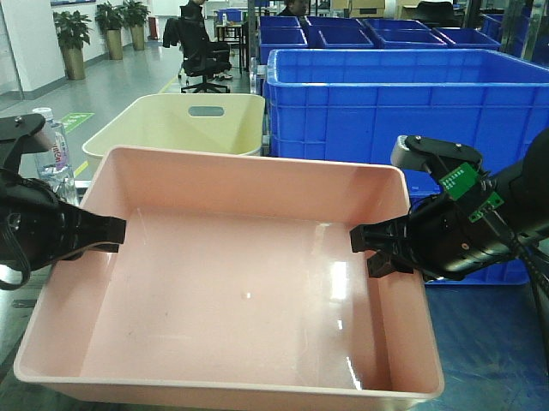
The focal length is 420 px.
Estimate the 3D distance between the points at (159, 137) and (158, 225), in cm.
44.1
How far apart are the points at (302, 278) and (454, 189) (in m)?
0.212
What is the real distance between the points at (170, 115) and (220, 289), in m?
0.544
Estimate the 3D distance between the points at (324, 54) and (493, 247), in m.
0.606
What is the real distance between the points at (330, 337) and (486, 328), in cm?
29.8
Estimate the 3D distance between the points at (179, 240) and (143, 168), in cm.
9.4
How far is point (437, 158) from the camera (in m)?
0.373
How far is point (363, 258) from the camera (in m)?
0.500
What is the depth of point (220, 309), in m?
0.449
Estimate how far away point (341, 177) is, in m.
0.475
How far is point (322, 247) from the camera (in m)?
0.507
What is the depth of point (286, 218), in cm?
52.8
